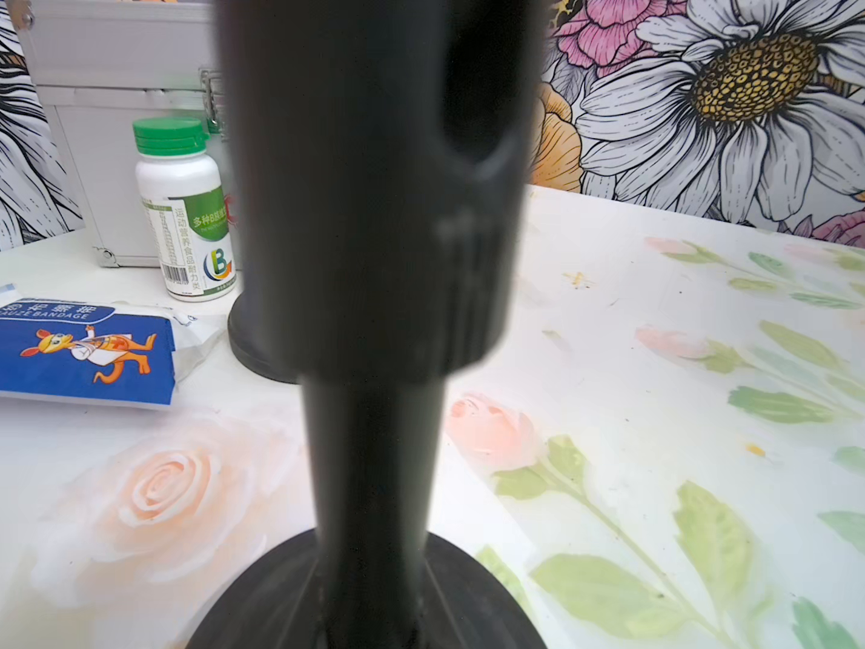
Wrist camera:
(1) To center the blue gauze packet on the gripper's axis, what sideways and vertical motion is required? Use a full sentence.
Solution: The end effector points straight at the blue gauze packet after shifting 17.7 cm to the left and 0.3 cm up.
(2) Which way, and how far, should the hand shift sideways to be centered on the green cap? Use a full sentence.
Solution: To be in line with the green cap, the fingertips should slide 12.3 cm to the left.
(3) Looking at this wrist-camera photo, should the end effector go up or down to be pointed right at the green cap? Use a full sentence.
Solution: To aim directly at the green cap, the end effector must shift, in its own camera frame, up.
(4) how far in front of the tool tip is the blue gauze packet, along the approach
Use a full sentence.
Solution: For the fingertips to be even with the blue gauze packet, the arm must advance 11.4 cm.
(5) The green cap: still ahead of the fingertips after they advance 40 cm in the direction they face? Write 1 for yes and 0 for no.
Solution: 0
